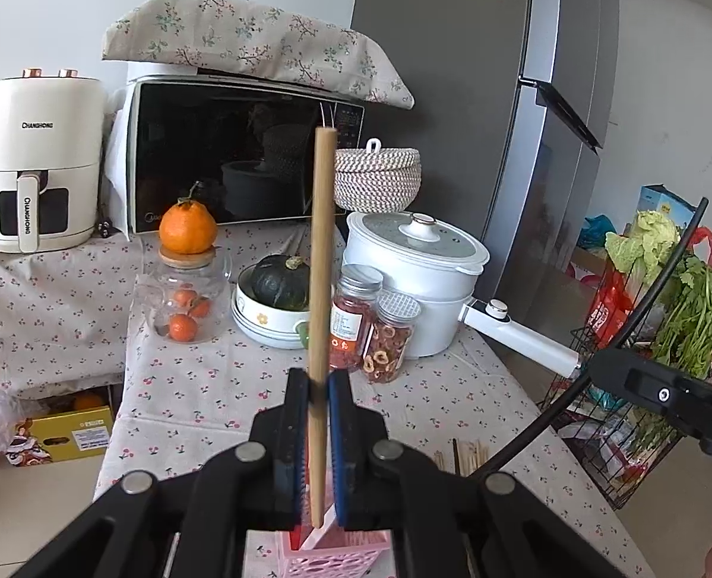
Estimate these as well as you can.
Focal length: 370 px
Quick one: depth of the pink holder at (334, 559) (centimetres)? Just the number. 20.6
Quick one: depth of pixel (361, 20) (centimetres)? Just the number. 83.1
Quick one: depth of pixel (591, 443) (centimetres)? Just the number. 52.9
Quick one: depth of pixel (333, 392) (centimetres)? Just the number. 10.4
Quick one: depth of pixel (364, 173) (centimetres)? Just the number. 55.1
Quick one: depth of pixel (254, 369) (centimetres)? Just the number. 47.1
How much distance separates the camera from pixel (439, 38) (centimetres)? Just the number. 69.2
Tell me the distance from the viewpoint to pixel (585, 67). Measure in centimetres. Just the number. 67.7
